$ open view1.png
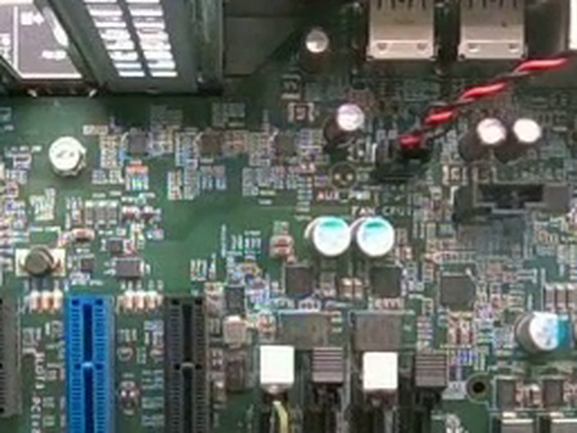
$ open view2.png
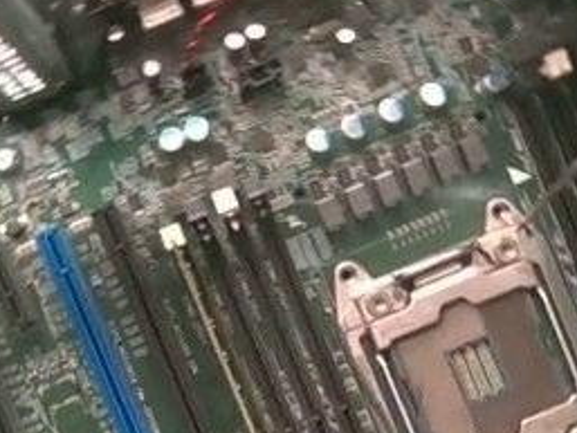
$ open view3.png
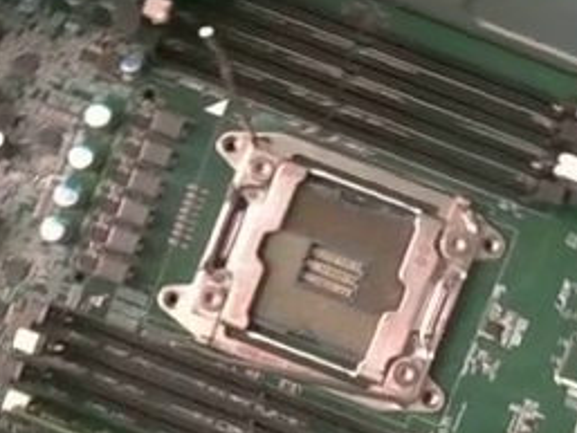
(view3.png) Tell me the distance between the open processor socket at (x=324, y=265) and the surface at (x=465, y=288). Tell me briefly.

Around 0.050 metres, point to point.

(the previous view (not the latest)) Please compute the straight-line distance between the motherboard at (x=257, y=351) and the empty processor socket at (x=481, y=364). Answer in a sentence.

I get 0.078 metres.

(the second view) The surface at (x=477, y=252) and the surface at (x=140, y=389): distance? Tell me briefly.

Straight line: 0.127 metres.

